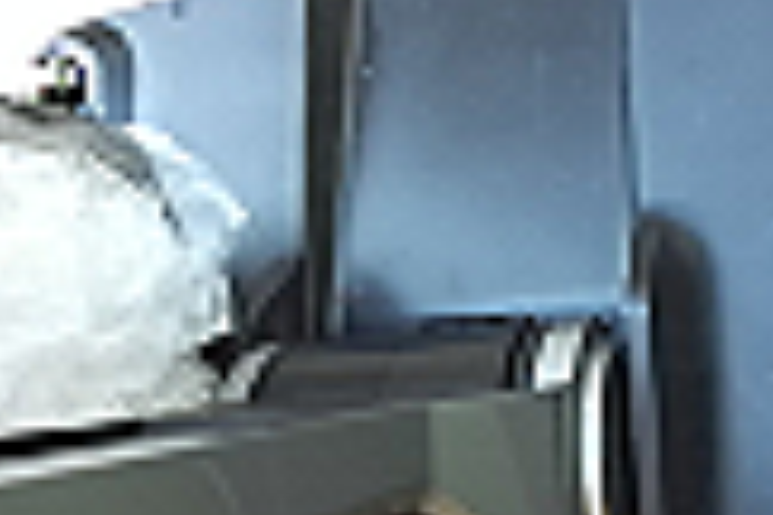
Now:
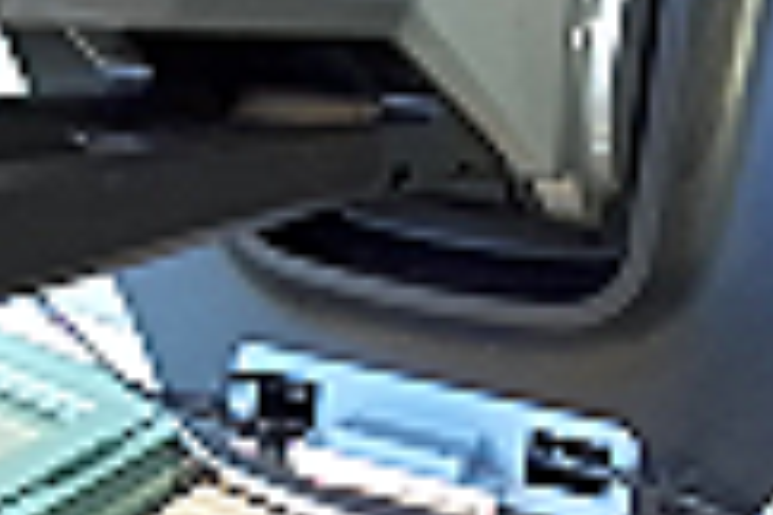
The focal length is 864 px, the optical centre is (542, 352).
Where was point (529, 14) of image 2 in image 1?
[520, 466]
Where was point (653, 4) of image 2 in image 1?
[624, 407]
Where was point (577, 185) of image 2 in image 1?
out of view
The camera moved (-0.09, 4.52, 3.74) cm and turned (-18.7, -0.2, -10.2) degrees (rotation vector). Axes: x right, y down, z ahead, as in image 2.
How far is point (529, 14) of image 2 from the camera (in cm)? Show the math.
Same point in image 1: (520, 466)
Lens distortion: small
With the camera's turn undone = (520, 466) rotated by (18.7, 0.2, 10.2) degrees = (528, 177)
Parallax in y = 177 - 14 = 163 px
Pixels from centre = 177 - 352 = -175 px
Depth = (focal length * move down - pixels from centre * move ahead) / parallax = (864 * 4.52 - (-175) * 3.74) / 163 = (3905.28 - (-654.5)) / 163 = 4559.78 / 163 = 28.0 cm
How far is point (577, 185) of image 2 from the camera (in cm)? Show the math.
Same point in image 1: out of view, so can't triangulate
Depth by eye ~ 33.6 cm
